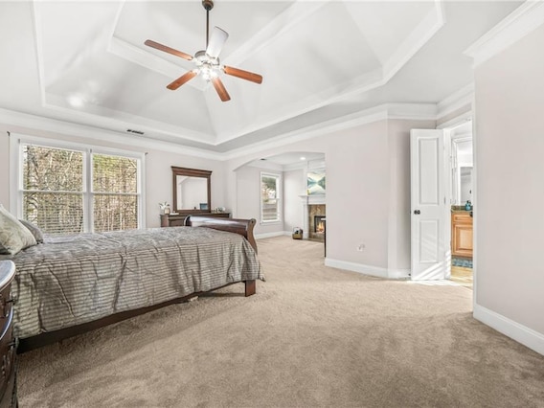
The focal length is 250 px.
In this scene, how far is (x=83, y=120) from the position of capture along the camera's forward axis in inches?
161

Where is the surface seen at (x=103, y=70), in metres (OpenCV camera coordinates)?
(-2.36, -1.88, 3.51)

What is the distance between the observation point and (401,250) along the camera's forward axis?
140 inches

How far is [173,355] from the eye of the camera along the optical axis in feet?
5.70

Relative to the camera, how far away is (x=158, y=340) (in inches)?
76.1

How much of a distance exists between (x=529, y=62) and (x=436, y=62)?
842 millimetres

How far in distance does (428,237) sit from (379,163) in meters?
1.24

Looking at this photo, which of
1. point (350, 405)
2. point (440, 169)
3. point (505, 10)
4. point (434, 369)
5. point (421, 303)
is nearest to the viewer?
point (350, 405)

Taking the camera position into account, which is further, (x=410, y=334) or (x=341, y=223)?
(x=341, y=223)

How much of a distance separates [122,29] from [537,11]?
4056 millimetres

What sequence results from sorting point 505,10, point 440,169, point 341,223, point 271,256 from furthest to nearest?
point 271,256
point 341,223
point 440,169
point 505,10

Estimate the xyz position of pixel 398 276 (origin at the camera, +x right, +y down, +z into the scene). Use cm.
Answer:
(182, 103, 351)

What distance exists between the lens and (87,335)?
2.02 m

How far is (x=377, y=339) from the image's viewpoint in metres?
1.91

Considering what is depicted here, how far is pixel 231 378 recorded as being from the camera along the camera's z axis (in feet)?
4.95

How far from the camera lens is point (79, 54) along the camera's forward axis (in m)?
3.14

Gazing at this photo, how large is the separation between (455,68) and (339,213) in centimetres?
236

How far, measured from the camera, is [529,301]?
1824mm

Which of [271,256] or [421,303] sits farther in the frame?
[271,256]

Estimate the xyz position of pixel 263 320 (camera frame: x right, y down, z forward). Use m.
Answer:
(-0.07, 1.05, 2.24)

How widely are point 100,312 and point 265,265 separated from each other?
8.88 feet

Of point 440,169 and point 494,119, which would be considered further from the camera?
point 440,169

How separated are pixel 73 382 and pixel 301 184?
700 centimetres
